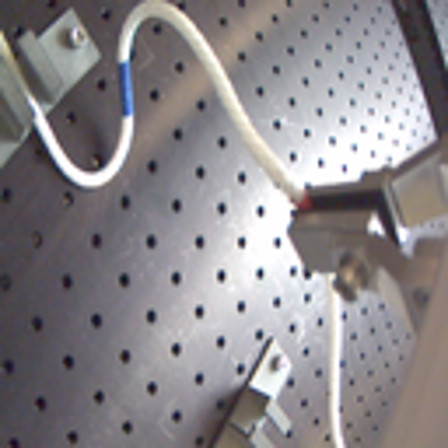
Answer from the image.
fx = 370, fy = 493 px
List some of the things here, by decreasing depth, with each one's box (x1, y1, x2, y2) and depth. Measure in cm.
metal bracket: [214, 340, 290, 448], 25.6 cm
metal bracket: [0, 10, 102, 168], 16.9 cm

